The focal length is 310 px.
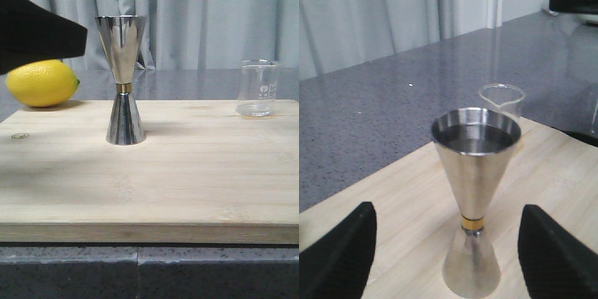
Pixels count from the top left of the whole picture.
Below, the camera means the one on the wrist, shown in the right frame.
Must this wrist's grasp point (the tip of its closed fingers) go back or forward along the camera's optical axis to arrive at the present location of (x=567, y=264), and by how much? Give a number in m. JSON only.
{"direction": "back", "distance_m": 0.037}

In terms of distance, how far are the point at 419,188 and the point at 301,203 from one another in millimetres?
118

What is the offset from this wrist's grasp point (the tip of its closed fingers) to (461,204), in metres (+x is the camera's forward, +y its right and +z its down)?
(0.060, 0.007, 0.003)

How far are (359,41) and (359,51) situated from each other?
2.2 cm

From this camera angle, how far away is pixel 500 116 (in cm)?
17.0

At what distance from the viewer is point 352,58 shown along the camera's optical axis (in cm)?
64.0

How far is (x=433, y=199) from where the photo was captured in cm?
28.4

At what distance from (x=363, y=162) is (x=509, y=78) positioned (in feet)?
1.127

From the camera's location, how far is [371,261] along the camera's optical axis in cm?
11.1

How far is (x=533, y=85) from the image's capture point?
55.4cm

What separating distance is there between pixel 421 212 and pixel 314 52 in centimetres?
46.3

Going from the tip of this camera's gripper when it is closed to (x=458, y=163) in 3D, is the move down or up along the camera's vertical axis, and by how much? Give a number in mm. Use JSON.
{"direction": "up", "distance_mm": 21}

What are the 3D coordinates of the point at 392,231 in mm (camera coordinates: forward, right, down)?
(253, -45, 67)

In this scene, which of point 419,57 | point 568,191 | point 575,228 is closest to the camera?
point 575,228

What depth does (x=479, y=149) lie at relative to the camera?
168 mm

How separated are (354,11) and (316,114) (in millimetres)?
259

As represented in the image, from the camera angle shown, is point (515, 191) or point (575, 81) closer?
point (515, 191)

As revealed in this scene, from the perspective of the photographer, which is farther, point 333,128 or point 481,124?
point 333,128

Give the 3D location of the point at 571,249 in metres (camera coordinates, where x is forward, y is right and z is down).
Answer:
(0.085, 0.033, 0.027)

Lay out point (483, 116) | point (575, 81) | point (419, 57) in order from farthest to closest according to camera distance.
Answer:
point (419, 57)
point (575, 81)
point (483, 116)

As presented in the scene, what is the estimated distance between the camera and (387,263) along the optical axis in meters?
0.229

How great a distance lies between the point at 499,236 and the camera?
250 mm

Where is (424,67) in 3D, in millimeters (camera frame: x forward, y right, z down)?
(631, -50, -170)

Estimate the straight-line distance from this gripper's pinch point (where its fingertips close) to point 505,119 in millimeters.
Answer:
74

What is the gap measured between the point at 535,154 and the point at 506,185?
0.214 feet

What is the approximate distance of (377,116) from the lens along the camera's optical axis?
0.452m

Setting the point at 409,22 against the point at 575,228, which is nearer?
the point at 575,228
